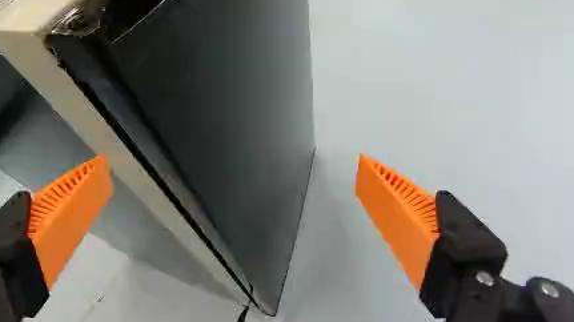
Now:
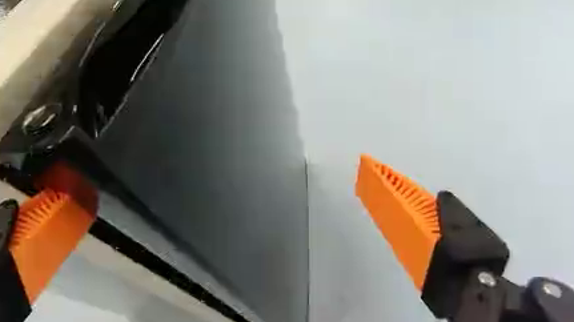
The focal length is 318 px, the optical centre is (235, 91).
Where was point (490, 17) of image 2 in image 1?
[527, 37]
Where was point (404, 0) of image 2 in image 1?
[441, 8]
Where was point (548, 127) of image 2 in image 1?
[563, 152]
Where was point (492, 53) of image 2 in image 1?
[521, 72]
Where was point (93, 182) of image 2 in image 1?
moved
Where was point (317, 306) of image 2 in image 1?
[301, 278]
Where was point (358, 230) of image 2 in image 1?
[353, 218]
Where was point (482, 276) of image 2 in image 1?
on the gripper
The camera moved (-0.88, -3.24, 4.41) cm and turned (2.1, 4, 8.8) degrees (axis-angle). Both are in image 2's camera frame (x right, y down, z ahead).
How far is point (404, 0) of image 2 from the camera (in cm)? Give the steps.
Same point in image 1: (441, 8)
Lens distortion: small
Without the rotation = (441, 8) rotated by (-2.1, -4, -8.8) degrees = (396, -4)
Disparity in x = 396 - 404 = -8 px, too small to triangulate
Depth ≈ 133.5 cm
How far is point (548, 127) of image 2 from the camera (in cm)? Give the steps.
Same point in image 1: (563, 152)
Lens distortion: too large to triangulate
Depth ≈ 84.4 cm
